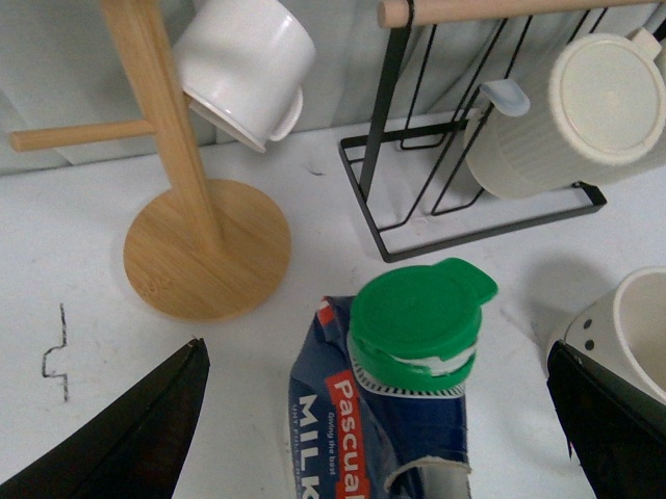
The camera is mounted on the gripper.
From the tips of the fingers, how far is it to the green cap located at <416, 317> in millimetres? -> 14
